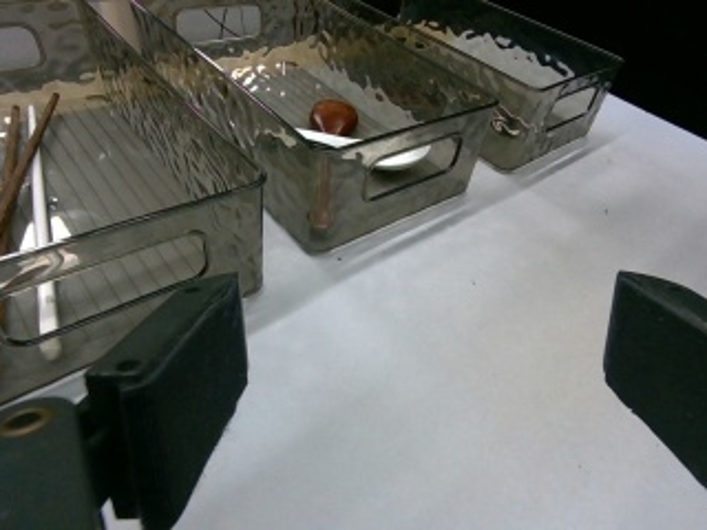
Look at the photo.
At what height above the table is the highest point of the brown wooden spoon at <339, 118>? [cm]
approximately 2.3 centimetres
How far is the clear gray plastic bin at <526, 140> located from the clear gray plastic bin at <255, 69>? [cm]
approximately 27.3 centimetres
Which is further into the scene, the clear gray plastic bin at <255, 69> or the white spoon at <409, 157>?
the clear gray plastic bin
